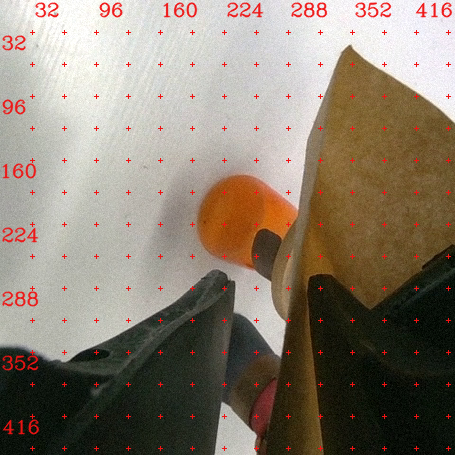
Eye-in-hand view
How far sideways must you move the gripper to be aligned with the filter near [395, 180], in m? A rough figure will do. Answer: right by 0.04 metres
